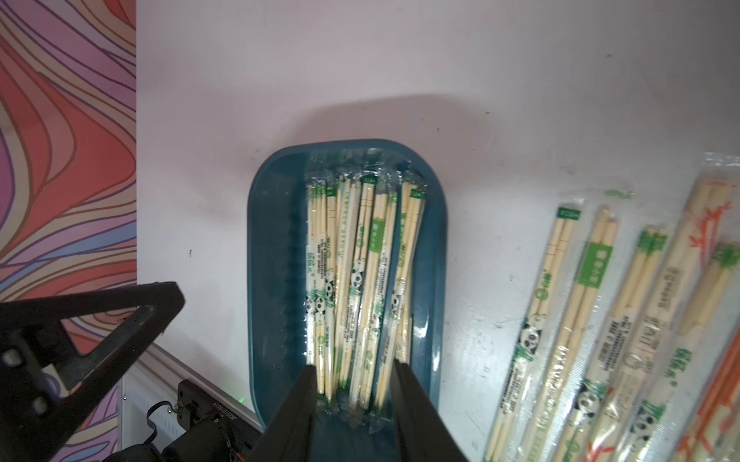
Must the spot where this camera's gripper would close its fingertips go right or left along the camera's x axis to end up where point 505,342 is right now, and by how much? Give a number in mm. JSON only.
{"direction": "right", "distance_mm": 111}

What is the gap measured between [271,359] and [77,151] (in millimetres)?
457

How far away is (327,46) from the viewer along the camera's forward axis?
0.250 meters

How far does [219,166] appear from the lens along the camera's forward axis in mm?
330

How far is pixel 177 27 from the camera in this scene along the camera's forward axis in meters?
0.349

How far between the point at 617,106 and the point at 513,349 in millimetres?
167

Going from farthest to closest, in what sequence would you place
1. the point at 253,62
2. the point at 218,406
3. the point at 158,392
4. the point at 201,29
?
the point at 158,392
the point at 218,406
the point at 201,29
the point at 253,62

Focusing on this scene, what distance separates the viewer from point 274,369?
0.856ft

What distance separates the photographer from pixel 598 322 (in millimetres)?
173

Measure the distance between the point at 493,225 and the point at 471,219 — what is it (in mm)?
16

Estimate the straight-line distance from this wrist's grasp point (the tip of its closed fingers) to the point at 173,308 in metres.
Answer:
0.129

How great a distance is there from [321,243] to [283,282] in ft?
0.177

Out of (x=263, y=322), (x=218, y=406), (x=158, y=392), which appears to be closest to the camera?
(x=263, y=322)

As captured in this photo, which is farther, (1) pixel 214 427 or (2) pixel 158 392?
(2) pixel 158 392

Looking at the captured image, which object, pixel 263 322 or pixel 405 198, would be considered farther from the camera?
pixel 263 322

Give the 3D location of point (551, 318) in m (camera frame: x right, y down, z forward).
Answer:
(0.136, 0.058, 0.183)

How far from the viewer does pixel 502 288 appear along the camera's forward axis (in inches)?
7.76

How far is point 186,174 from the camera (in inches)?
14.18

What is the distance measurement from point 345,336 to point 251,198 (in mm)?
149

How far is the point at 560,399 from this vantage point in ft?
0.601

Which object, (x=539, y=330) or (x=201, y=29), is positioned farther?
(x=201, y=29)

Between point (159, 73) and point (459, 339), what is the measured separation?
500mm

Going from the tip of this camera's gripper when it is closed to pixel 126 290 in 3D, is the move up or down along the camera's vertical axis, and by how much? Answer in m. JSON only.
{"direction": "up", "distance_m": 0.020}

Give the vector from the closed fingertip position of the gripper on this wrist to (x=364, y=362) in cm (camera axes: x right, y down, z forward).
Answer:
(0.4, 6.4, 14.6)

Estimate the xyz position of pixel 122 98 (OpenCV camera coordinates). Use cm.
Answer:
(-40.3, -21.0, 43.9)

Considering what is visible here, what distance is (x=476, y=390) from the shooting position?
20.9 centimetres

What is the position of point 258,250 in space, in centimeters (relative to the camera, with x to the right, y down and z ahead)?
(-9.2, 1.6, 23.6)
